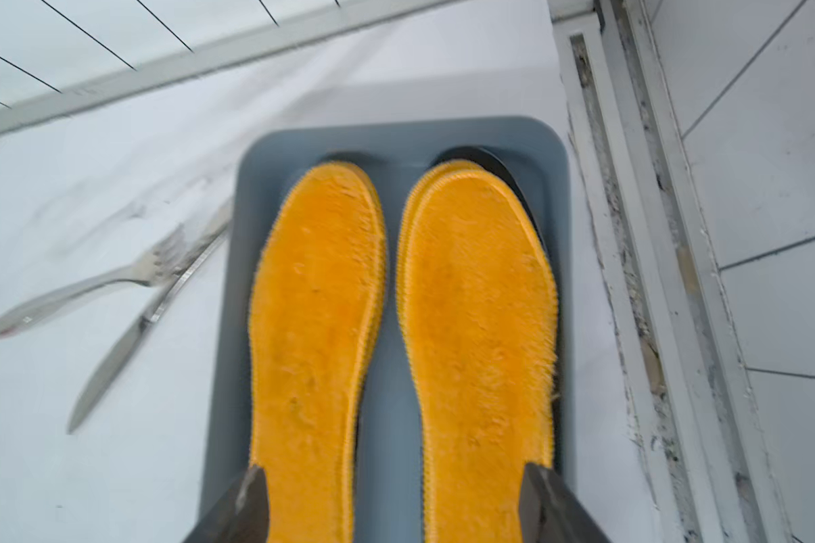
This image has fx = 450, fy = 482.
Where do I need to move, side to side and up and down, to be pointing at the black insole at [501, 166]? -> Shift 5.7 cm to the right and 0.7 cm up.
What lateral offset separates the storage box at [396, 136] from the gripper's fingertips? -> My estimate is 0.2 cm to the left.
What's the forward offset of the storage box at [396, 136] from the fingertips along the tool axis? -> 19.9 cm along the approach axis.
What lateral offset separates the metal edge rail at [626, 249] from the gripper's fingertips? -> 13.2 cm to the right, more or less.
Along the tool's pointing axis, how far past the tip is the black insole at [501, 166]? -> About 18.0 cm along the axis.
How much farther forward along the gripper's axis is the metal edge rail at [626, 249] than the fingertips? -> Around 17.0 cm to go.
To aim straight at the storage box at [396, 136], how far up or down in the end effector's frame should the gripper travel? -> Just 1.7 cm up.
